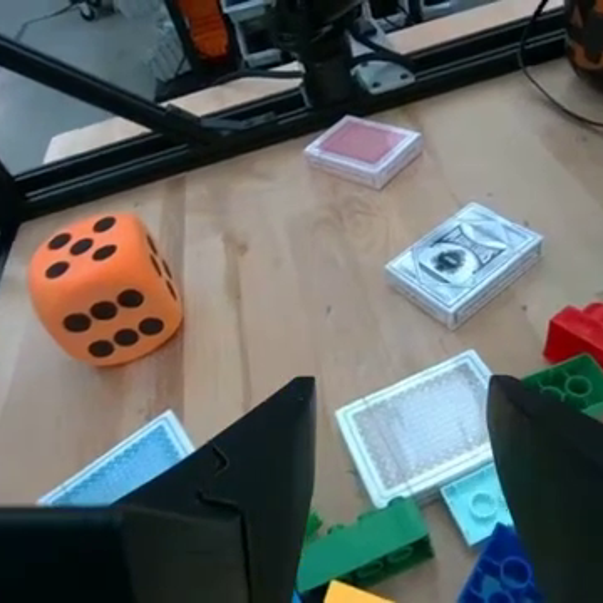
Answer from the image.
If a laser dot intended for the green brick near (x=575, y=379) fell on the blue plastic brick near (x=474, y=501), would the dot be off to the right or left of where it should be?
left

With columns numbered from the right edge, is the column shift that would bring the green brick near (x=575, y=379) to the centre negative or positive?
positive

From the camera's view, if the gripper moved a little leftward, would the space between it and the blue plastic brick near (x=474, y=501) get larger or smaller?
larger

